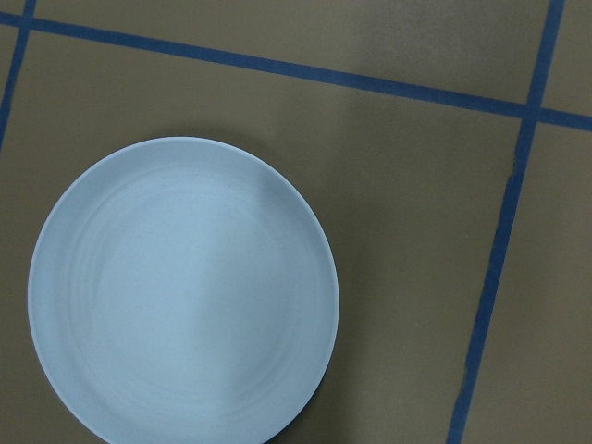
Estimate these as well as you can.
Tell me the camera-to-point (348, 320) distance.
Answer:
Looks like 0.310 m.
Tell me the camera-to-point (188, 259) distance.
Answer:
Looks like 0.321 m.
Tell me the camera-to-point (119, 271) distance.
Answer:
Looks like 0.324 m.
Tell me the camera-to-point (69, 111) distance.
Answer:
Looks like 0.341 m.
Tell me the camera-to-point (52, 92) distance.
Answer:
Looks like 0.343 m.
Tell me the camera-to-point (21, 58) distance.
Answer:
Looks like 0.347 m.
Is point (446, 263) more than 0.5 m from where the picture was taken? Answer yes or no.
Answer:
No
